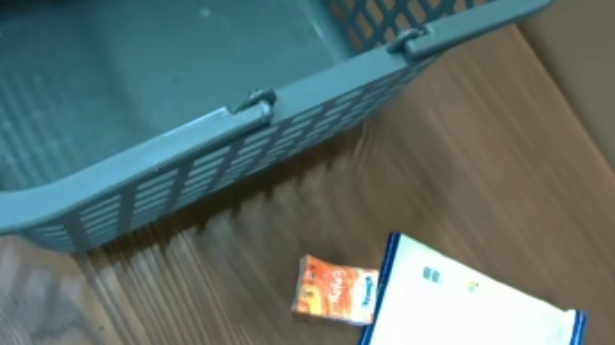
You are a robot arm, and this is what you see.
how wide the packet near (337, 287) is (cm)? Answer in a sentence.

A gripper closing on the packet near (337, 287) needs an opening of about 4.7 cm.

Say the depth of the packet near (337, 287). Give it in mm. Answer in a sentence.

The packet near (337, 287) lies at roughly 531 mm from the camera.

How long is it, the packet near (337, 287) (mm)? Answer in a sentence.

Physically, the packet near (337, 287) is about 73 mm in length.

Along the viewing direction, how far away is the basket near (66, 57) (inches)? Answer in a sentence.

The basket near (66, 57) has a depth from the camera of 20.0 in.

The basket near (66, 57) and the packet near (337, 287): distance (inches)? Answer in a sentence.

Taking depth into account, the basket near (66, 57) and the packet near (337, 287) are 12.5 in apart.

